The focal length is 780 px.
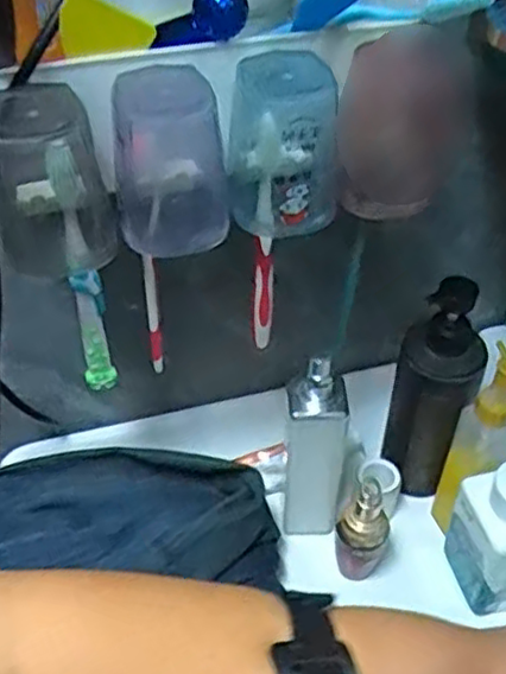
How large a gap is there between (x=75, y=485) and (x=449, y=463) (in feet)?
0.974

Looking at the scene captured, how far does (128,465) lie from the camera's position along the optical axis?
0.624 m

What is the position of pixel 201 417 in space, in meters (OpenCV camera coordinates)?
(-0.046, 0.072, 0.700)

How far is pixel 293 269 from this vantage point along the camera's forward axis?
646mm

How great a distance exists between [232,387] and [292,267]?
0.429 feet

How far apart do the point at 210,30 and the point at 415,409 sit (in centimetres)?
33.6

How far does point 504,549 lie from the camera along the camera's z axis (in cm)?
53.4

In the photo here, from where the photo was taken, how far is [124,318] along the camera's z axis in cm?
62.0

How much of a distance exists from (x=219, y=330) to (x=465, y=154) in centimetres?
24.1

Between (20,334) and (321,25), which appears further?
(20,334)

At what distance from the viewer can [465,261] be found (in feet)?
2.226

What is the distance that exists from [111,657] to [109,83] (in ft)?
0.916

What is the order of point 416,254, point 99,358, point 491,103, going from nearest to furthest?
point 99,358
point 491,103
point 416,254

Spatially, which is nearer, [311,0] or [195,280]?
[311,0]

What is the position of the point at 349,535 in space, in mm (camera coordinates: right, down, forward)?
(72, 149, 577)

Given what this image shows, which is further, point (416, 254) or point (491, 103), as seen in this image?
point (416, 254)

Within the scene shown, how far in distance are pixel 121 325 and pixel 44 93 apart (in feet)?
0.828

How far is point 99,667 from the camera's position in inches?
10.40

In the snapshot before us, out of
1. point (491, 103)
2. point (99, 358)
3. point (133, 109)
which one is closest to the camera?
point (133, 109)

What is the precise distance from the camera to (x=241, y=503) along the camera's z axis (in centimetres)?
56.4

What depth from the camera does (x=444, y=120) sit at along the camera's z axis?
578 mm

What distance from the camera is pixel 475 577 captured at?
23.06 inches

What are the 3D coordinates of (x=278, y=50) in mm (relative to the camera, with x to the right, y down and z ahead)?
(14, -153, 425)
